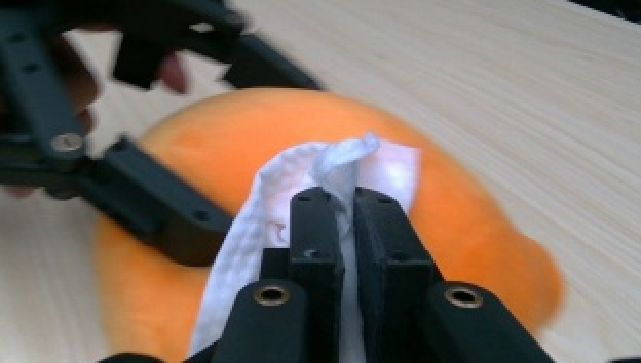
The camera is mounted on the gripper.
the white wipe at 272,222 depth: 4.1 inches.
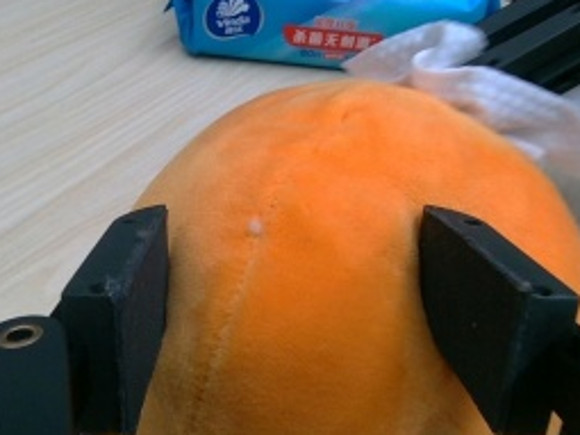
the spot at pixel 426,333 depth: 3.6 inches.
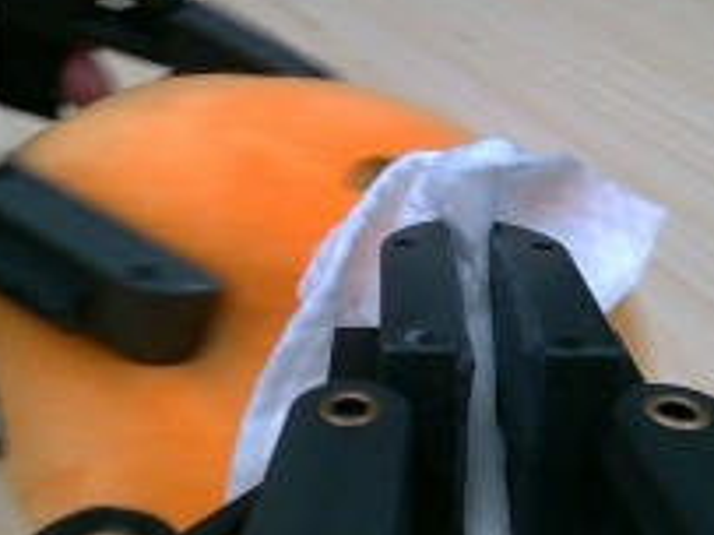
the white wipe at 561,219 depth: 4.7 inches.
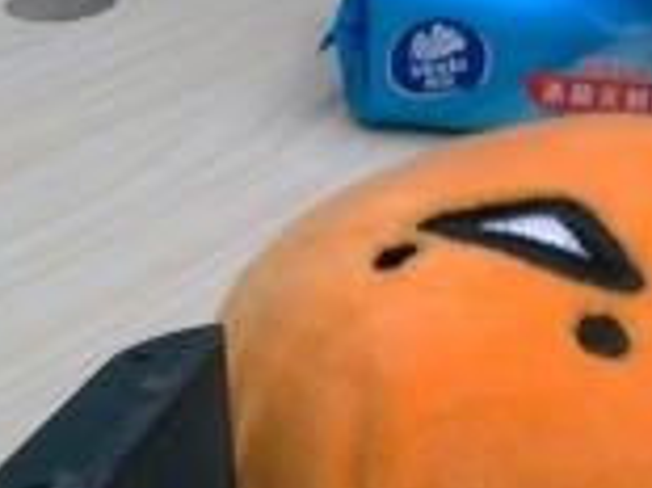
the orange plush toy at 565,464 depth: 3.2 inches.
